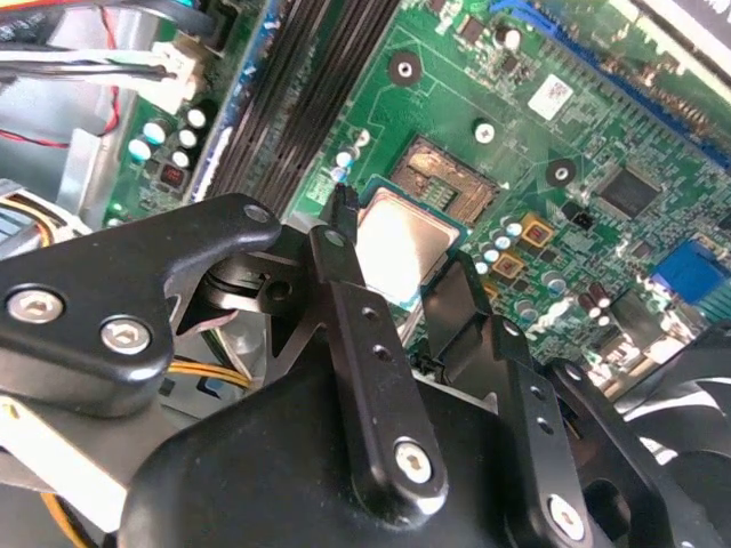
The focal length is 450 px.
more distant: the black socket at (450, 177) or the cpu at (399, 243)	the black socket
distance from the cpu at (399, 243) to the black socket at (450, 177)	4.8 cm
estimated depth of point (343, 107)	17.0 cm
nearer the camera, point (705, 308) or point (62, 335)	point (62, 335)
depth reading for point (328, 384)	7.8 cm
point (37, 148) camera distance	19.3 cm
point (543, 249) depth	19.9 cm
